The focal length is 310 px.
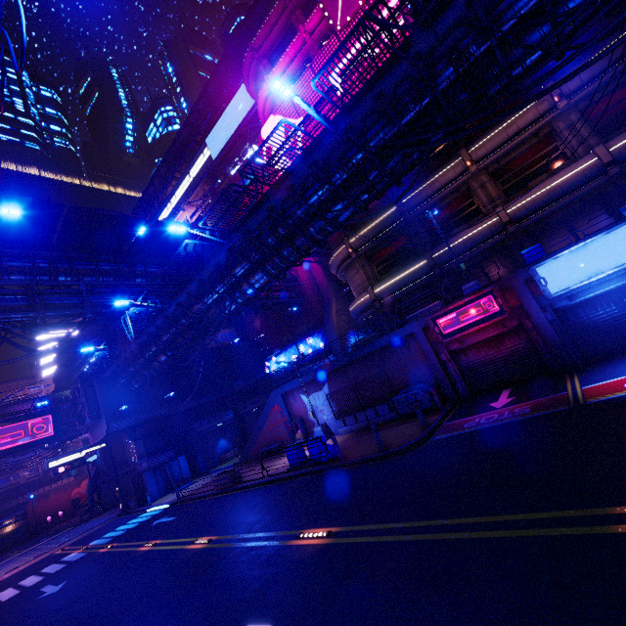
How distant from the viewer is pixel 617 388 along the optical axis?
31.3 feet

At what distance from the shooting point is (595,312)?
13.8m

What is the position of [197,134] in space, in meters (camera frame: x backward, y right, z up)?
(-47.44, -17.57, 27.05)

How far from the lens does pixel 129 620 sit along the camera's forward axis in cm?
830

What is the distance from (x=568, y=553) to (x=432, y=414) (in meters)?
11.4

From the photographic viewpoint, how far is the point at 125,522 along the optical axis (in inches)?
982

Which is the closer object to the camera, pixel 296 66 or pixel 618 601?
pixel 618 601

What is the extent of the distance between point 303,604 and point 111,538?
22.4 meters

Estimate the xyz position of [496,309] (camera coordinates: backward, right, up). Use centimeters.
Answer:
(-1516, 889, 17)

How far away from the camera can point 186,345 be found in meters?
23.4

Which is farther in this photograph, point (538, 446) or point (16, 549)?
point (16, 549)

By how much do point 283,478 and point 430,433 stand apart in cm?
799

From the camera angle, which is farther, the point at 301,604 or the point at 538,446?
the point at 538,446

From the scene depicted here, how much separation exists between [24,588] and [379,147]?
96.0 feet

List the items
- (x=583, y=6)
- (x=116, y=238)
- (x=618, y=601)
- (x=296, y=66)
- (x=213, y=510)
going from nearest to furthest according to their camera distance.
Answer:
(x=618, y=601)
(x=583, y=6)
(x=213, y=510)
(x=116, y=238)
(x=296, y=66)

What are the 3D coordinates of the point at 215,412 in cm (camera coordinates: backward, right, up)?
(-3700, -1150, -1174)

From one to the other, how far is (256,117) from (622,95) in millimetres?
38578

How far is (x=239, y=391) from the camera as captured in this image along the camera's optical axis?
42344 millimetres

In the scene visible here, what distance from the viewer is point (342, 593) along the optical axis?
18.9ft

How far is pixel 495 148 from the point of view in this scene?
19.6 metres

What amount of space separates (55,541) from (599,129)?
2249 inches

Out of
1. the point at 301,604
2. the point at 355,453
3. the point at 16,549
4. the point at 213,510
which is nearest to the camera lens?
the point at 301,604

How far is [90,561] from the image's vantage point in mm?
16859
